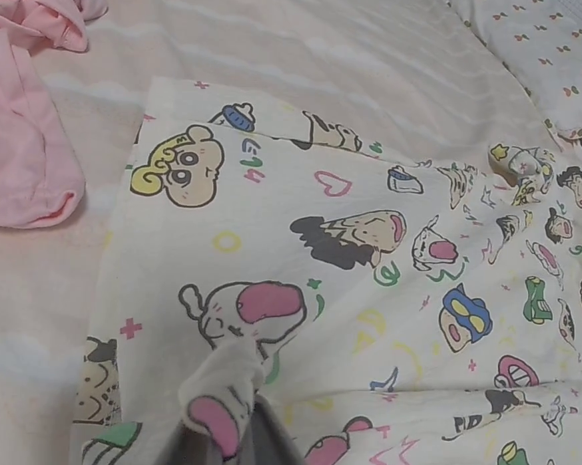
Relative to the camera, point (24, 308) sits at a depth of 0.107m.
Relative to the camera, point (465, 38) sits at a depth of 0.689m.
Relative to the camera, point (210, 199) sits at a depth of 0.158m.
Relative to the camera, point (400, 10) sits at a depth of 0.599m.
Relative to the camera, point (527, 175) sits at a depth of 0.345m.
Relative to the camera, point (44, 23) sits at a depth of 0.156m.
